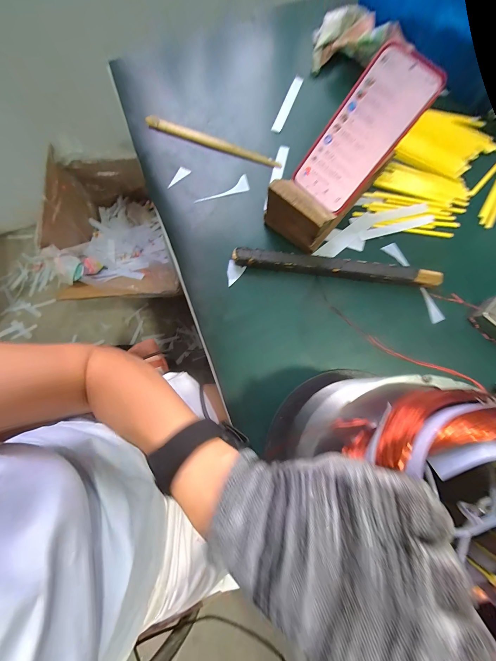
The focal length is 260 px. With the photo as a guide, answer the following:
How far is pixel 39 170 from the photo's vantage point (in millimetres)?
854

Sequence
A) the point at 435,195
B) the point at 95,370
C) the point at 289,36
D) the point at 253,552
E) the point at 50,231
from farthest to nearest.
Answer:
the point at 50,231 > the point at 289,36 > the point at 435,195 > the point at 95,370 > the point at 253,552

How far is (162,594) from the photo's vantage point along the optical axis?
0.384m

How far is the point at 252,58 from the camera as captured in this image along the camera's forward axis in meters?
0.698

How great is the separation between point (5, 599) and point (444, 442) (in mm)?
251

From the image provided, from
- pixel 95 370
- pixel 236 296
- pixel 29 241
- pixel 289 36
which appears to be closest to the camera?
pixel 95 370

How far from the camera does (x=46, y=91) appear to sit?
53.6 centimetres

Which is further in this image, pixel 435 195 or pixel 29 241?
pixel 29 241

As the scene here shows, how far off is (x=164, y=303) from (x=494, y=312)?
974 millimetres

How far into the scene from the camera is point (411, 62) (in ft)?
0.924

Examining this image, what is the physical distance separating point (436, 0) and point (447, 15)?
25 millimetres

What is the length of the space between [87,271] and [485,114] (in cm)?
90.2

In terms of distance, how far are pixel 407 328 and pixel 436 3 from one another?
469mm

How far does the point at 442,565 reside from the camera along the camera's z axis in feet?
0.322

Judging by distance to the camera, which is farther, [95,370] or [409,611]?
[95,370]

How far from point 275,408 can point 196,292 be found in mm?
178

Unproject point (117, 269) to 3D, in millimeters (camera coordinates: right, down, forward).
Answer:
(-400, -188, 803)

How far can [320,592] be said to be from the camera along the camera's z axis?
10.4 centimetres

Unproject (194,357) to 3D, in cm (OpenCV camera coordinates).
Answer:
(-21.6, 11.0, 105.3)

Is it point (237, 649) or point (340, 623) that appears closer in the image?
point (340, 623)

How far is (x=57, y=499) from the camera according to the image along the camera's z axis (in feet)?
0.645

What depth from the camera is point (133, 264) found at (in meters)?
0.807

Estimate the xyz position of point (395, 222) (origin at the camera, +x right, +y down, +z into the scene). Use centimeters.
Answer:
(20.7, -15.2, 36.7)
